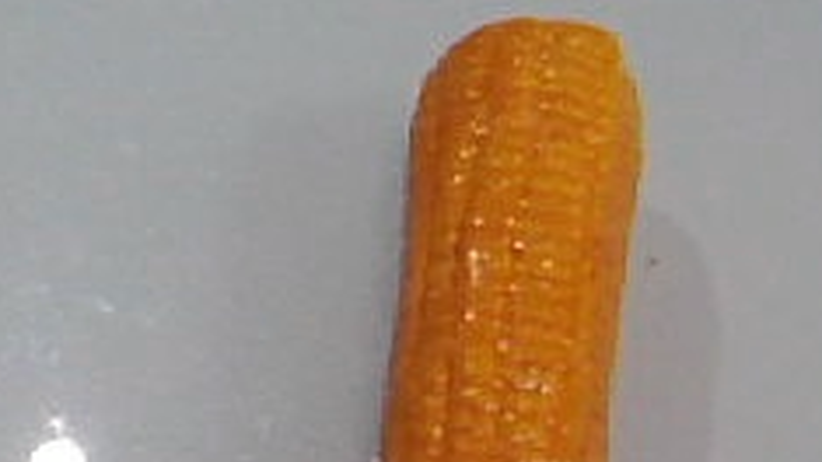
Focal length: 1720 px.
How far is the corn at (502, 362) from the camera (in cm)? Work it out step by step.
Actual size ≈ 3.7 cm
Edge pixels: (394, 352), (609, 373)
Apparent size = √((609 - 394)² + (373 - 352)²) = 216 px
Distance = focal length · actual size / apparent size = 1720 · 3.7 / 216 = 29.5 cm
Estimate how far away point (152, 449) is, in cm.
33.9
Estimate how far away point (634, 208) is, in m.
0.356
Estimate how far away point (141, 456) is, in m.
0.338
